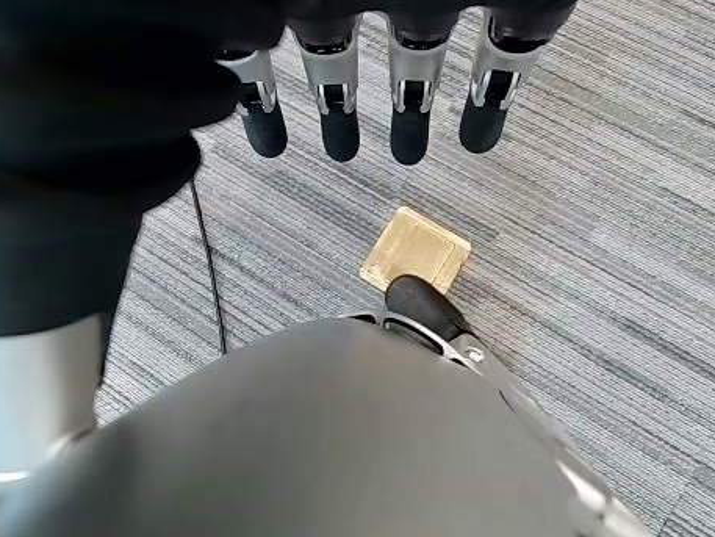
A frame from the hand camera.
camera proximity the spot at (610, 121) vs the spot at (252, 536):
the spot at (252, 536)
camera depth of the spot at (695, 46):
577mm
the spot at (434, 418) vs the spot at (709, 5) closest:
the spot at (434, 418)
